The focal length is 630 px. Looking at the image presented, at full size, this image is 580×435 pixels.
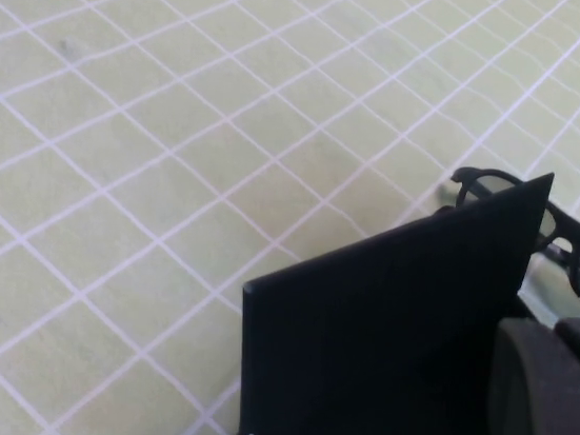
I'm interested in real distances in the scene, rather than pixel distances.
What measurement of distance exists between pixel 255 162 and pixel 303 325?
0.167m

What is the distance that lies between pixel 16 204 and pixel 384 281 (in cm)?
18.2

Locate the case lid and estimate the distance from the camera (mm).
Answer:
(391, 330), 259 mm

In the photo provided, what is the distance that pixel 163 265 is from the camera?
12.15 inches

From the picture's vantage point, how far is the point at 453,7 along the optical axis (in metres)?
0.548

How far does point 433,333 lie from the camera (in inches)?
11.21

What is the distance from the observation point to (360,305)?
9.32 inches

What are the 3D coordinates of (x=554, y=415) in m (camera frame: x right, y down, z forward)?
(0.031, 0.023, 0.074)

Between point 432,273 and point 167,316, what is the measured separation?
12.1cm

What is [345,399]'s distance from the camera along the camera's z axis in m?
0.266

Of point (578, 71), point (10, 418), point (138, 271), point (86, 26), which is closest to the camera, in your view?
point (10, 418)

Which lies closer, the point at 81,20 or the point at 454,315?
the point at 454,315

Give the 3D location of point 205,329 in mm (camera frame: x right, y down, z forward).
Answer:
(-39, 52, 294)

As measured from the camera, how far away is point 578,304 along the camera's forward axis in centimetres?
38.4

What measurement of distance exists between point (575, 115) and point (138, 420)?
1.312ft

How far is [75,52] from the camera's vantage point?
38.7cm

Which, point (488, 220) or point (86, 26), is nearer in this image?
point (488, 220)

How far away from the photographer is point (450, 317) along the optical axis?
0.944 ft
